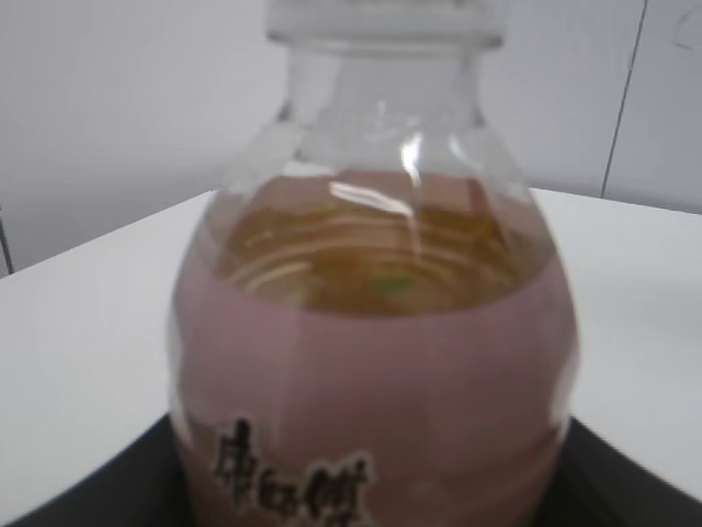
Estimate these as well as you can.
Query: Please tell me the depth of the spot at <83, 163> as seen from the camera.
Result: 0.513 m.
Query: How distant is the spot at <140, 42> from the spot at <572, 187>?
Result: 0.482 m.
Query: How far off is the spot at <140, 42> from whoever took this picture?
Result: 0.527 m.
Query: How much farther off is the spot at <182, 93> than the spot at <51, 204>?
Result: 0.083 m.
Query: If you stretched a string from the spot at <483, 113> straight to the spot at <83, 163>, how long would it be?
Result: 0.428 m.
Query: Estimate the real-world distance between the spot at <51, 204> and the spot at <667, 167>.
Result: 0.608 m.
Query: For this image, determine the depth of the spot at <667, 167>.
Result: 0.567 m.
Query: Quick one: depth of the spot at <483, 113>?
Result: 0.629 m.
